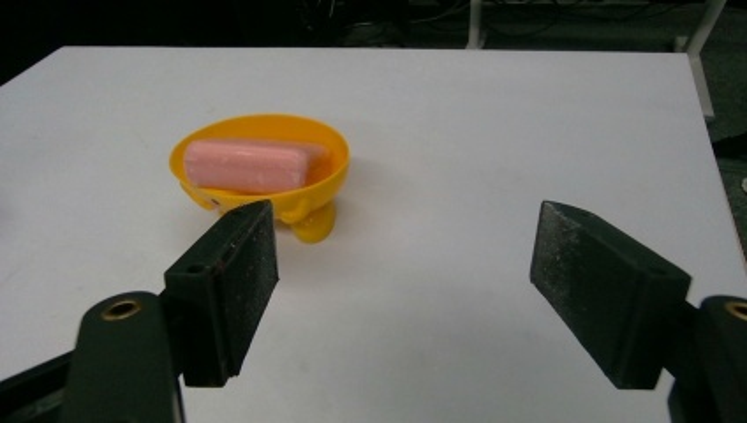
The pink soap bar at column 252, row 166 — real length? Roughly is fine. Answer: 3 in
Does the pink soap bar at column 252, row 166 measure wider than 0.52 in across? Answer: yes
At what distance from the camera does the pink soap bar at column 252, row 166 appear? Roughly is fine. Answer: 9 in
